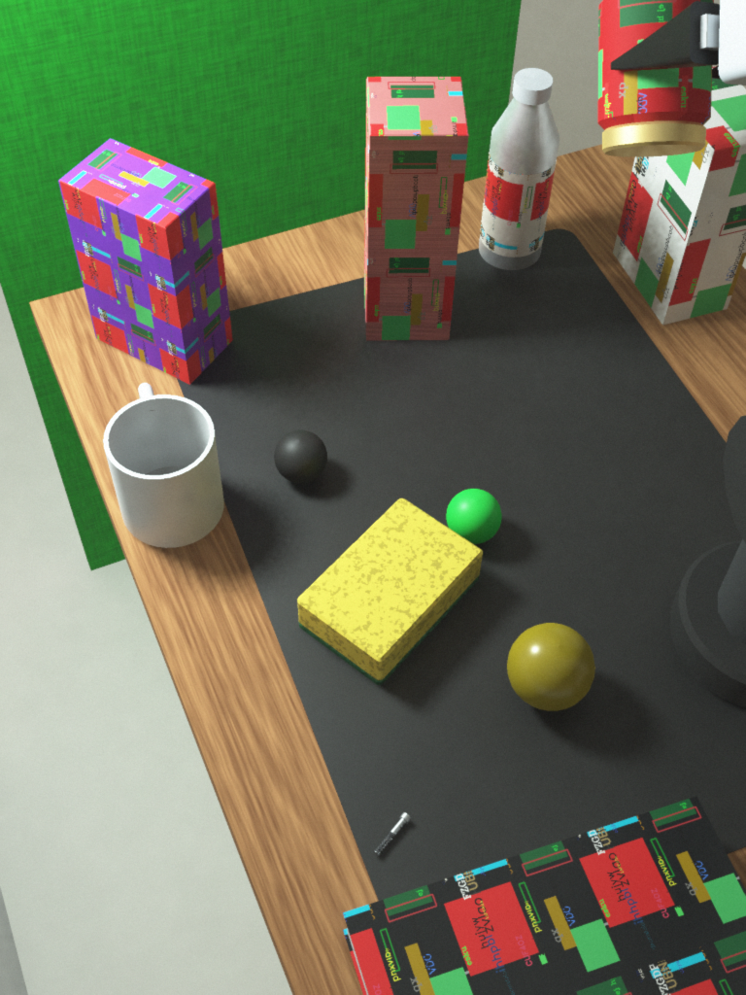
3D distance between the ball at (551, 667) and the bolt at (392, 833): 0.142 metres.
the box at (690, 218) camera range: 0.919 metres.
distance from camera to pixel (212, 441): 0.815 metres.
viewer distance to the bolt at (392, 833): 0.728 metres.
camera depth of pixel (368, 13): 1.218 metres.
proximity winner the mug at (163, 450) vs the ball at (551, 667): The ball.
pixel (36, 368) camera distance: 1.393 metres.
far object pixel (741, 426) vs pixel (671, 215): Pixel (671, 215).
